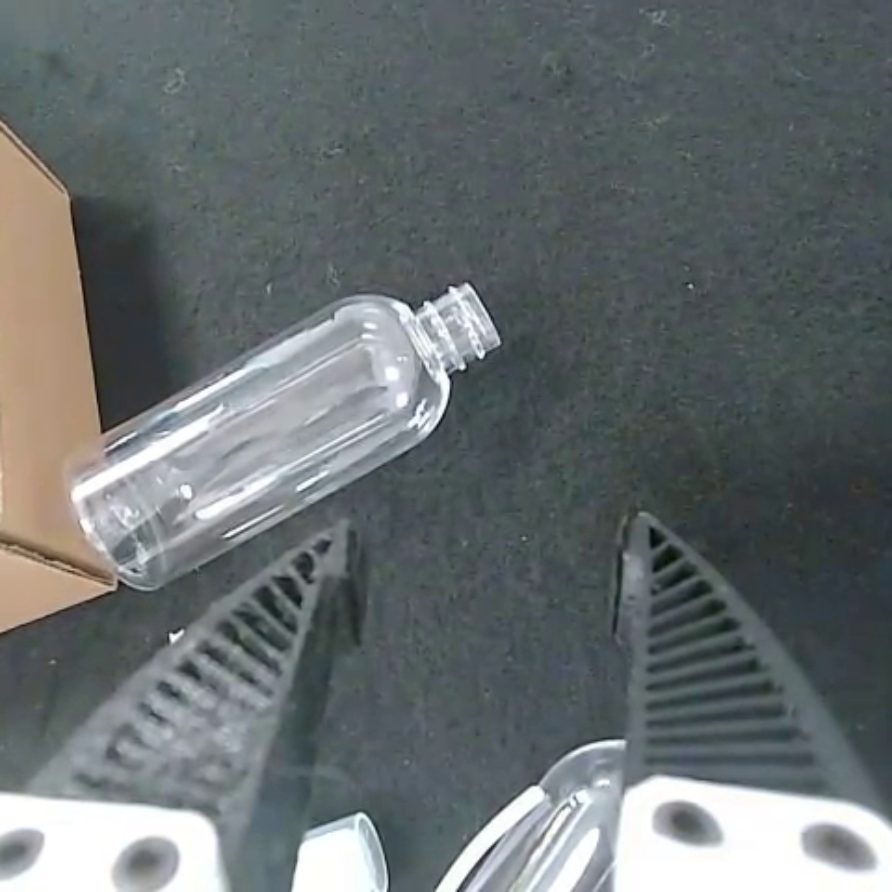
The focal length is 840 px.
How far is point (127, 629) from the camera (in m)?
0.234
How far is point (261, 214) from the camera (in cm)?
27.7
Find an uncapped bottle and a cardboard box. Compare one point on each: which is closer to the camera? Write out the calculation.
Uncapped bottle: at (274, 437), depth: about 20.3 cm
Cardboard box: at (25, 316), depth: about 23.2 cm
Depths: 20.3 < 23.2
Closer: uncapped bottle
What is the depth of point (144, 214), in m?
0.291
